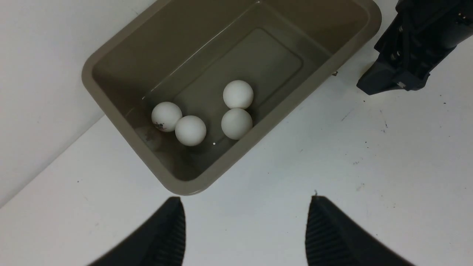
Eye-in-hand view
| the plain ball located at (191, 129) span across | 0.039 m |
